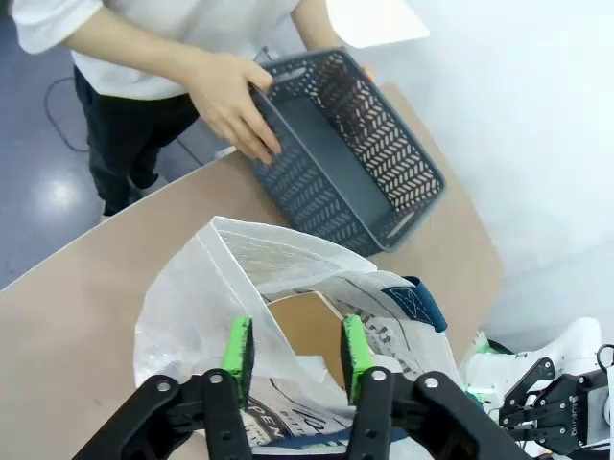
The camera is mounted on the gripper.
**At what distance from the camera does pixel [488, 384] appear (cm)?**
75.1 centimetres

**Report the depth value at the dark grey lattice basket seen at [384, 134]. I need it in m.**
0.572 metres

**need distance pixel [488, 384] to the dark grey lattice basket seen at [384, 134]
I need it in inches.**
26.6 inches

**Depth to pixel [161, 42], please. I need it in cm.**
34.0 centimetres

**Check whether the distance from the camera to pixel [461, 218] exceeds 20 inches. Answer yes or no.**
Yes

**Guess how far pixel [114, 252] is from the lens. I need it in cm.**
36.6 centimetres

